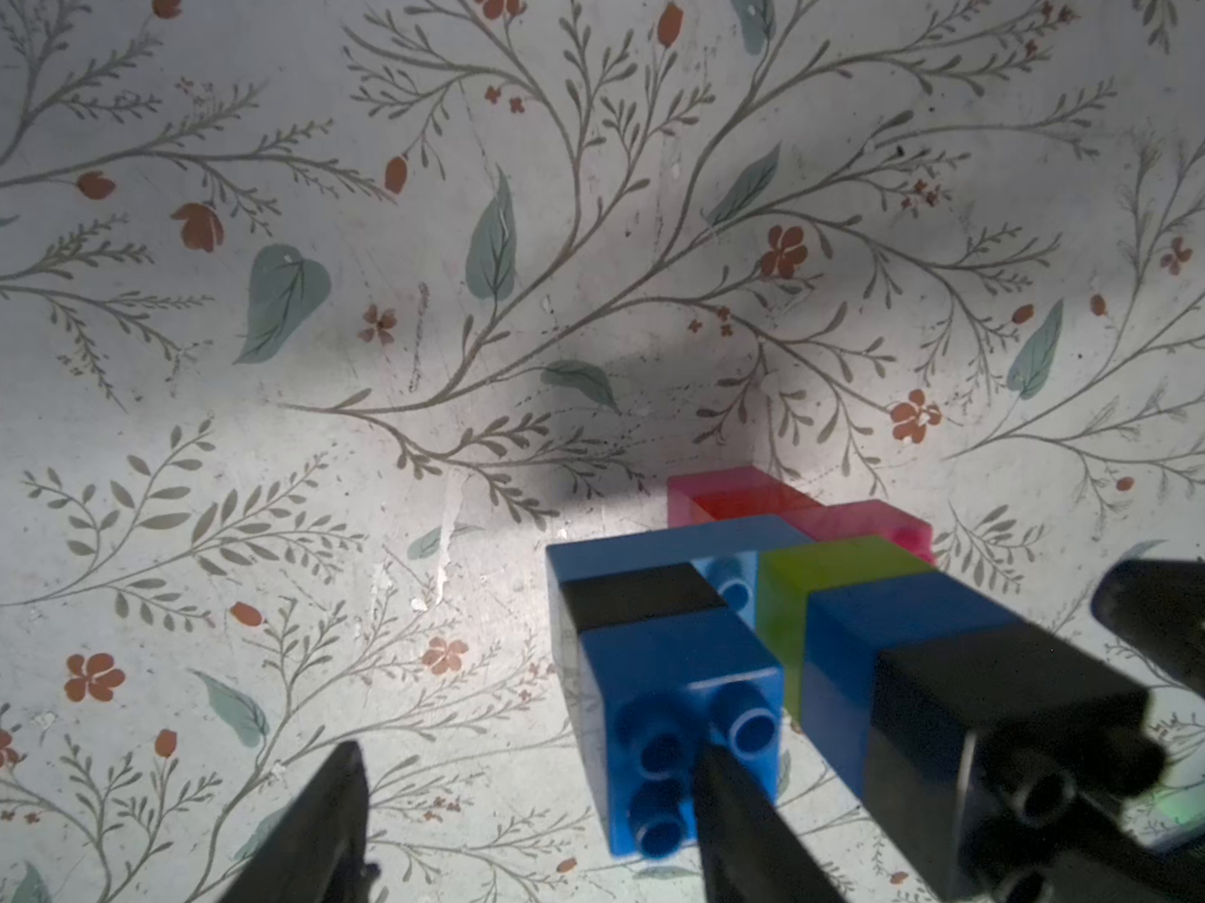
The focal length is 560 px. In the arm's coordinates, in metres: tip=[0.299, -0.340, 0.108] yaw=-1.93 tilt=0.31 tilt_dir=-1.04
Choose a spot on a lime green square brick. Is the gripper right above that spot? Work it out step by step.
Lime green square brick: pixel (852, 562)
Going straight down, the gripper lands at: (491, 555)
Gap right in the picture: about 0.072 m
Gap up in the picture: about 0.023 m
Picture right, in the arm's axes = (cos(yaw), sin(yaw)) = (cos(-1.93), sin(-1.93)) = (-0.352, -0.936)
Picture up, in the arm's axes = (-sin(yaw), cos(yaw)) = (0.936, -0.352)
Move = gap right * picture right + gap up * picture up = 0.072 * (-0.352, -0.936) + 0.023 * (0.936, -0.352) = (-0.004, -0.075) m
Goal = tip + move = (0.299, -0.340) + (-0.004, -0.075) = (0.295, -0.415) m
Distance to move = sqrt((-0.004)^2 + (-0.075)^2) = 0.075 m
Lined up (within 0.02 m)? 0.075 >= 0.02, so no
